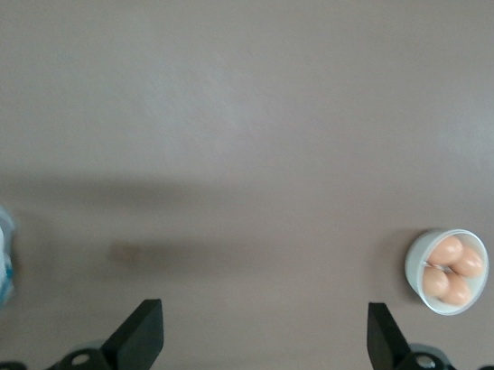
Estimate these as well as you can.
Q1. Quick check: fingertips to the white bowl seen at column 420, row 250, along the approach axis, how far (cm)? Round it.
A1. 30 centimetres.

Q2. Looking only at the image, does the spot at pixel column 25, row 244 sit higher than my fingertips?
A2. Yes.

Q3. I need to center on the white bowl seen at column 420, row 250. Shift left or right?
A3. Right.

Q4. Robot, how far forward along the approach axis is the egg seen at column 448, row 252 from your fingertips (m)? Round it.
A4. 0.30 metres.

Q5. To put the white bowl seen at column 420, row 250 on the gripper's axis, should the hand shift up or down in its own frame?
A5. Down.

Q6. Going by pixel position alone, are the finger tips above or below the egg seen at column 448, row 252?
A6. Below.

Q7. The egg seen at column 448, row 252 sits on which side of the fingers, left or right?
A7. Right.

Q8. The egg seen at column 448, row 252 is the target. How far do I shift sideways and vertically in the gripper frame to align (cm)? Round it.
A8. Right: 23 centimetres and down: 7 centimetres.

